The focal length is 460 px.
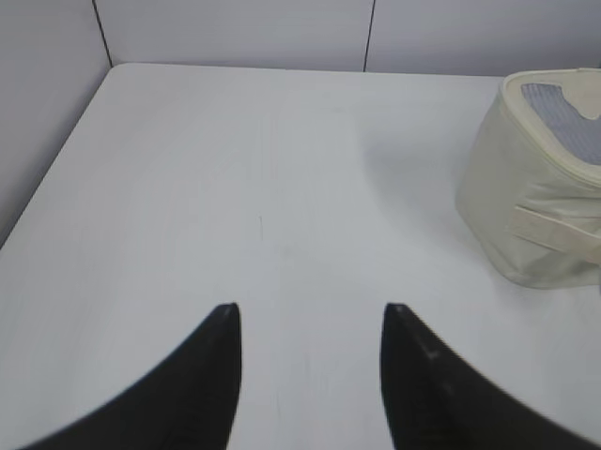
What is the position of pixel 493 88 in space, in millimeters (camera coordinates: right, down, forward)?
(289, -182, 697)

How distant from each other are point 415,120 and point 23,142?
0.481 metres

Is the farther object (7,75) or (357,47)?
(357,47)

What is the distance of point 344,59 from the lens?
0.721 metres

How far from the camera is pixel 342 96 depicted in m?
0.670

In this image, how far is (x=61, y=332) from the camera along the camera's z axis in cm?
39.2

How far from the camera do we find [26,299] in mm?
413

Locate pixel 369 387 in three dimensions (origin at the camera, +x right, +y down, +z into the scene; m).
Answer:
(0.054, 0.141, 0.367)

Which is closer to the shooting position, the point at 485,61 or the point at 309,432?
the point at 309,432

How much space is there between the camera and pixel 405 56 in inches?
28.52

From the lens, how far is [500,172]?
41.7cm

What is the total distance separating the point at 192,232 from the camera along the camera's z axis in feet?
1.561

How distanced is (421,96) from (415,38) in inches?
3.82

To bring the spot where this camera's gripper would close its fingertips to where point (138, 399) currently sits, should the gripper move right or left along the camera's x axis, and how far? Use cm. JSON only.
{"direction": "left", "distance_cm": 2.9}

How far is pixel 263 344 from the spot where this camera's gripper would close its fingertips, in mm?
283

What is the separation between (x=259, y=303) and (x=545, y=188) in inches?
10.02

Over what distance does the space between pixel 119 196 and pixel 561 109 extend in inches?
17.41

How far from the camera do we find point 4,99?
47.7 cm

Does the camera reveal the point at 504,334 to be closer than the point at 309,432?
No

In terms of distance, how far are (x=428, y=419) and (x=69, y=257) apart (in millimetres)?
440

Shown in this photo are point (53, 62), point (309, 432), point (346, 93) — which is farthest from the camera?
point (346, 93)

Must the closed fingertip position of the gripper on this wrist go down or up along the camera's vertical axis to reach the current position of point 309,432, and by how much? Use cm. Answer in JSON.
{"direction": "down", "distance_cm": 12.9}

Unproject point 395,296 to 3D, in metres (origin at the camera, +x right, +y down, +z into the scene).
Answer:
(0.088, 0.081, 0.428)

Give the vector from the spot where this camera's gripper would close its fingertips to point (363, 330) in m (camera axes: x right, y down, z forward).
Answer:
(0.052, 0.070, 0.282)

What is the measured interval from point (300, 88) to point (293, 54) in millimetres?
70

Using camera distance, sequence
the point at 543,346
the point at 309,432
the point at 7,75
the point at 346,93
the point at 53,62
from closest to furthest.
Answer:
1. the point at 309,432
2. the point at 543,346
3. the point at 7,75
4. the point at 53,62
5. the point at 346,93

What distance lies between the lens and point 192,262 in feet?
1.466
